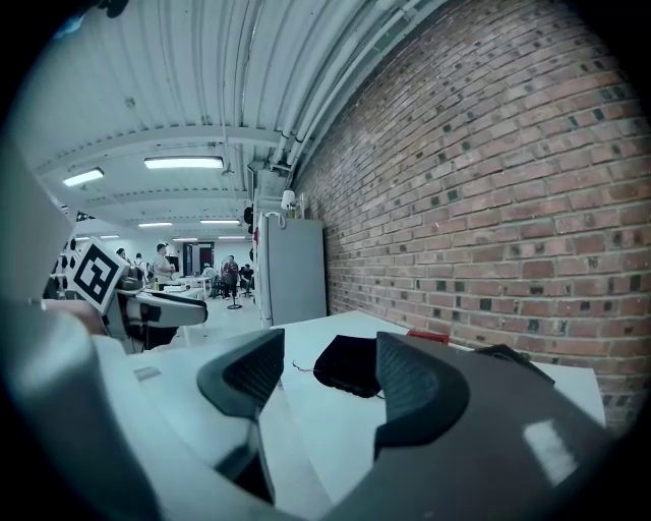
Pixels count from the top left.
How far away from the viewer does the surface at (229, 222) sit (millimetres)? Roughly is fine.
3630 mm.
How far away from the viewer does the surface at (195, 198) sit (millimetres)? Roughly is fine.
2717 mm.
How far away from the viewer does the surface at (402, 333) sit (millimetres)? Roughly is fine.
639 mm.
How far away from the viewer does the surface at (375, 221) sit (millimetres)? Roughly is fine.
873 mm.
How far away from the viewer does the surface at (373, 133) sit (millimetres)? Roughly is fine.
803 mm.
